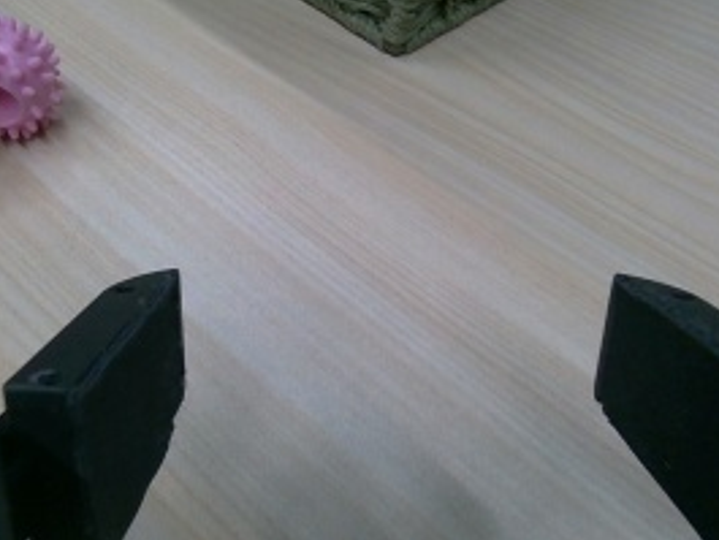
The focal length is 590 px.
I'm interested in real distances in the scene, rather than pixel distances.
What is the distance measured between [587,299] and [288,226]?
3.25 inches

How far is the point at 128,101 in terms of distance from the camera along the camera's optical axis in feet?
0.594

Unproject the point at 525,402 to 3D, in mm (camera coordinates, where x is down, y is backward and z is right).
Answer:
(31, -140, 39)

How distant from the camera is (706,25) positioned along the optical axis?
24.8 centimetres

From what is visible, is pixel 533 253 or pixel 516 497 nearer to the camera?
pixel 516 497

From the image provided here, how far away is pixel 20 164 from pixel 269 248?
76 mm

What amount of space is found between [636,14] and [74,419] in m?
0.266

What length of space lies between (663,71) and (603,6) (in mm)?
45

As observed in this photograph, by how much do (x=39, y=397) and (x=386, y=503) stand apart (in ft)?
0.269

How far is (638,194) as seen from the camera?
0.611 ft

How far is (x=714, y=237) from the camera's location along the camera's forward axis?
7.07 inches

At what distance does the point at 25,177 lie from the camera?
159 millimetres

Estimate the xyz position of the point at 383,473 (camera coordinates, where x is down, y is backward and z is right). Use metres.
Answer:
(0.043, -0.127, 0.005)

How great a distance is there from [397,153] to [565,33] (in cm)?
10.1

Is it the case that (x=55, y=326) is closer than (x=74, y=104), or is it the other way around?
(x=55, y=326)

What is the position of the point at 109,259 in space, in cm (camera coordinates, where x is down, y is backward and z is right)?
(-0.3, -14.8, -6.4)

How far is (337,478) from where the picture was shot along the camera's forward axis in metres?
0.125

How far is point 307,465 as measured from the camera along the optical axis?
125mm

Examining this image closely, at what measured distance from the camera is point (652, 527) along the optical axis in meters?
0.128

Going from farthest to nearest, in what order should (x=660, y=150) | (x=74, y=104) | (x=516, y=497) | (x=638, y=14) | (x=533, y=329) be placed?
(x=638, y=14) → (x=660, y=150) → (x=74, y=104) → (x=533, y=329) → (x=516, y=497)

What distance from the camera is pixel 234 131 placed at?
18.0cm

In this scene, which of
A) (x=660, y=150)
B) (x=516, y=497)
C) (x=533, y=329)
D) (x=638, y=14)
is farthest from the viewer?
(x=638, y=14)
